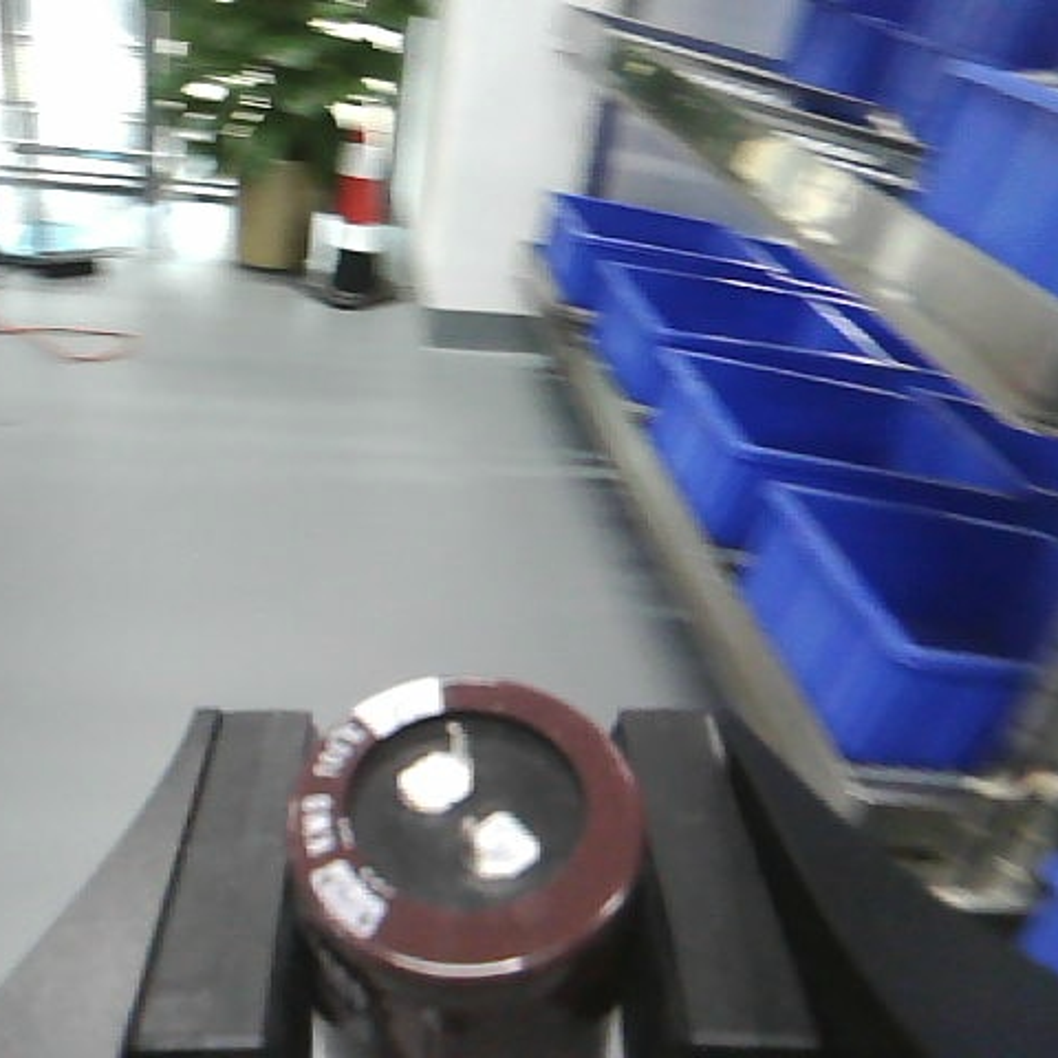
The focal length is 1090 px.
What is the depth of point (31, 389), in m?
2.237
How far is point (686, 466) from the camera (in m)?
1.785
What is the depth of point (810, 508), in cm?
148.9
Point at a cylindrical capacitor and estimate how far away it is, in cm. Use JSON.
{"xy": [470, 821], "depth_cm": 9.9}
